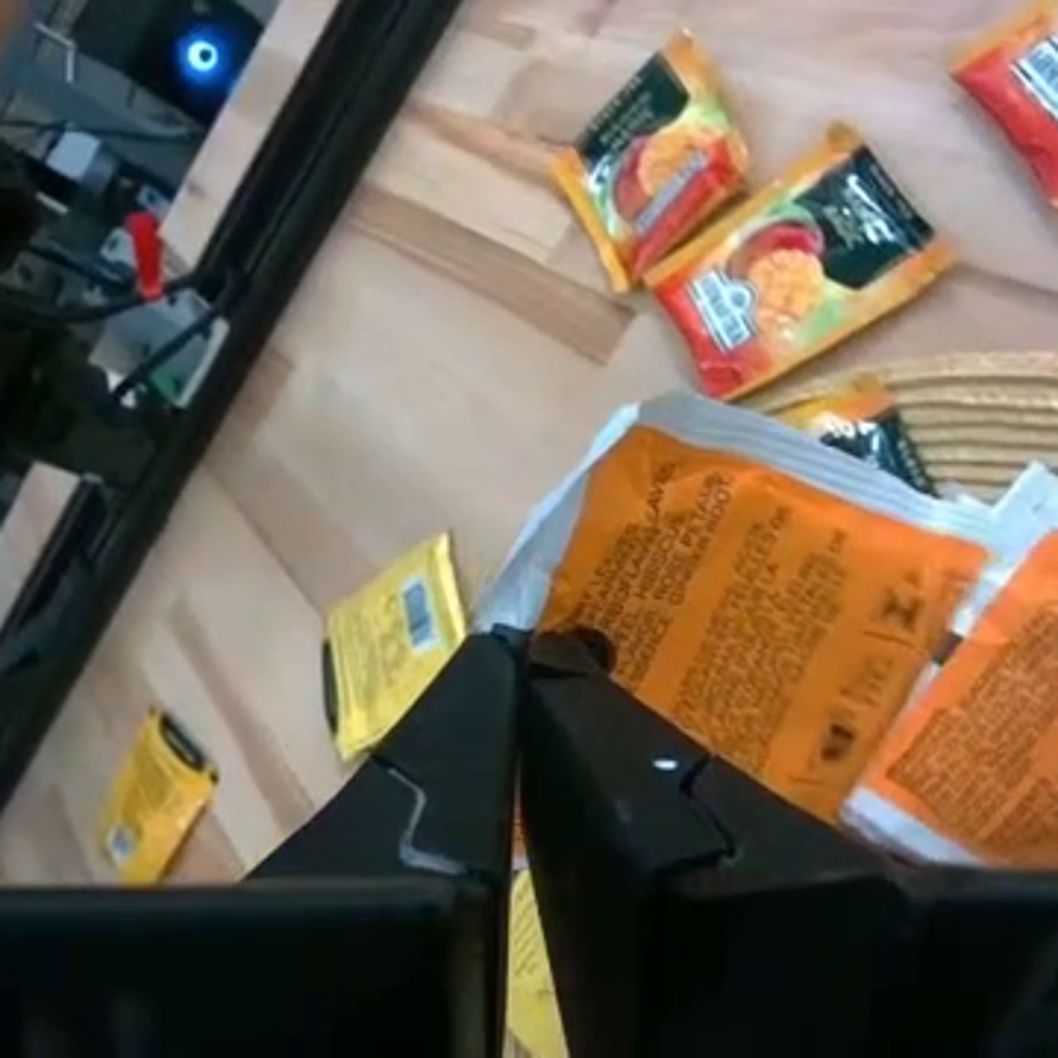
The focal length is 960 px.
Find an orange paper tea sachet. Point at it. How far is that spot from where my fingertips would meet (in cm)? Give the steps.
Where the fingertips would meet: pixel (529, 685), depth ~ 10.9 cm
Orange paper tea sachet: pixel (650, 171), depth ~ 33.1 cm
Ahead = object depth - fingertip depth = 33.1 - 10.9 = 22.2 cm
Right of the fingertips ~ 6.4 cm
Down from the fingertips ~ -13.9 cm
Distance = sqrt(ahead**2 + right**2 + down**2) = sqrt(22.2**2 + 6.4**2 + (-13.9)**2) = 27.0 cm
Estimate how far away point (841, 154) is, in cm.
28.6
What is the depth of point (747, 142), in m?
0.31
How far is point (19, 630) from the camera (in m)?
0.51
